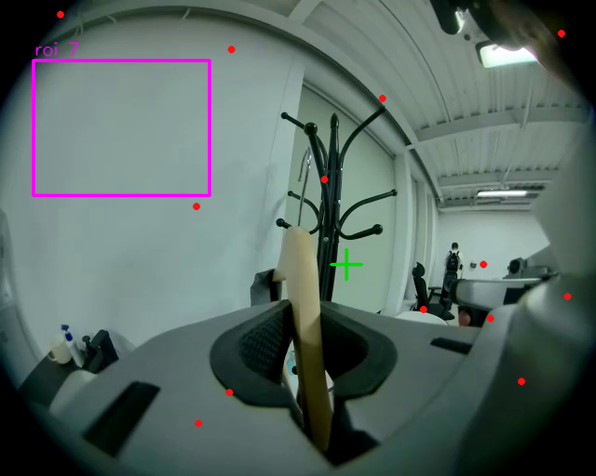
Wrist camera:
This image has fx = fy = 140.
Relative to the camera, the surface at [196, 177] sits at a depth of 0.39 m.
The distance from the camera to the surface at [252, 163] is 0.49 m.
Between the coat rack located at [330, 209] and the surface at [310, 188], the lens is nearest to the coat rack located at [330, 209].
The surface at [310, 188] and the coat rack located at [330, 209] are 0.53 m apart.
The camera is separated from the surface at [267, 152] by 0.52 m.
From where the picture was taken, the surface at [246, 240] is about 0.50 m away.
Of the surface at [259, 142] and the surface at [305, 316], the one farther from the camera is the surface at [259, 142].
